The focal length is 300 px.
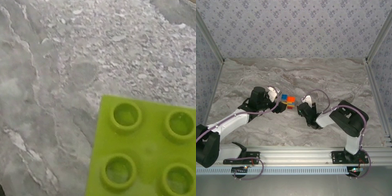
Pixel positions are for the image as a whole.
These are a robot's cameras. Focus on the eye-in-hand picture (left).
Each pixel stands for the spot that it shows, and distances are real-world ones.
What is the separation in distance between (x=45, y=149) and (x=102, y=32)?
55mm

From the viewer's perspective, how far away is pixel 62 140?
0.351 ft

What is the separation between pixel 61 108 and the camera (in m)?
0.112

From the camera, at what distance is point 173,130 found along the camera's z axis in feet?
0.295

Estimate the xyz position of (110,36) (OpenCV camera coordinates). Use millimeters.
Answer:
(5, -27, 128)

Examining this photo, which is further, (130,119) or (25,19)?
(25,19)

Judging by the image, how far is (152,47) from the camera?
0.127 m

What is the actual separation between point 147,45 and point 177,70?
0.64 inches

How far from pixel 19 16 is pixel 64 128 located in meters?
0.057

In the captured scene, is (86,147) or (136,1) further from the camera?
(136,1)

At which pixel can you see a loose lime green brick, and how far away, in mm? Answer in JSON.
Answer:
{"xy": [150, 159], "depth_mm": 85}

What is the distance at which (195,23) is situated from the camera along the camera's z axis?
0.134 m

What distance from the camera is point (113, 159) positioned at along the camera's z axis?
0.276ft

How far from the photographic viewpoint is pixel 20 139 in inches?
4.18

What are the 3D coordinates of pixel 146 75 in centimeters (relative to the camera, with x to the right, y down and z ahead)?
(1.9, -0.9, 12.0)

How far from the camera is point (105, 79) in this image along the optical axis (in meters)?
0.119

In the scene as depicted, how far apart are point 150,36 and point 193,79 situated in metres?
0.026

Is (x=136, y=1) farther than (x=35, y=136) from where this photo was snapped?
Yes
